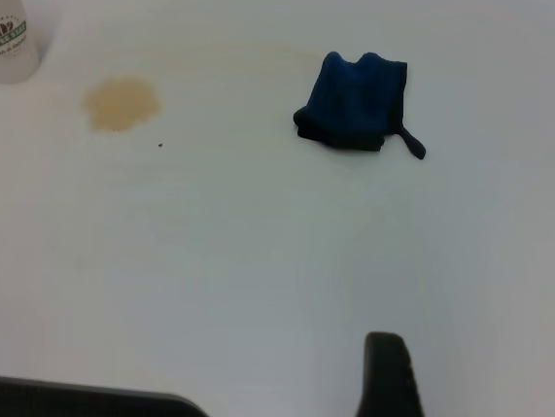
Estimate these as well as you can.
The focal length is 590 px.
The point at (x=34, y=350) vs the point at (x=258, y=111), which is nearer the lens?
The point at (x=34, y=350)

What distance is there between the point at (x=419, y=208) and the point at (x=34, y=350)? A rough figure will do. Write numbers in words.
Three hundred fifty-six millimetres

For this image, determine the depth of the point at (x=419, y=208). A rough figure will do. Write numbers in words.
Five hundred fifty-two millimetres

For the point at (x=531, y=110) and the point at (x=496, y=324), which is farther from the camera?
The point at (x=531, y=110)

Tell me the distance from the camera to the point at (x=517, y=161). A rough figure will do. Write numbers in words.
Five hundred seventy-eight millimetres

